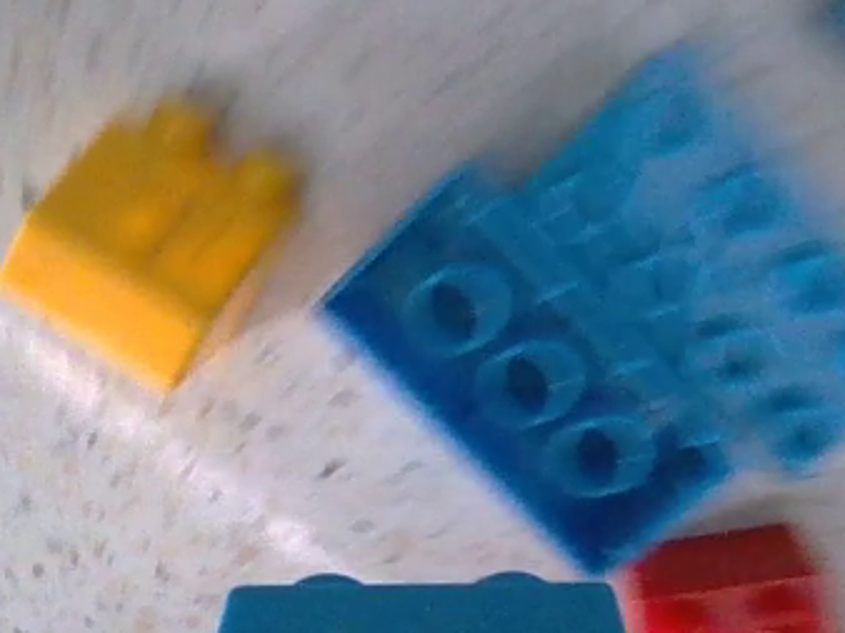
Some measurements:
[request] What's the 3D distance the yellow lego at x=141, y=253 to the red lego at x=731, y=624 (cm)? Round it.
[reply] Estimated: 11 cm.
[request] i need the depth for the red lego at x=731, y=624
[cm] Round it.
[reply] That's 16 cm.
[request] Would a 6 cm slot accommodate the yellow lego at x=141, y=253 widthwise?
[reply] Yes
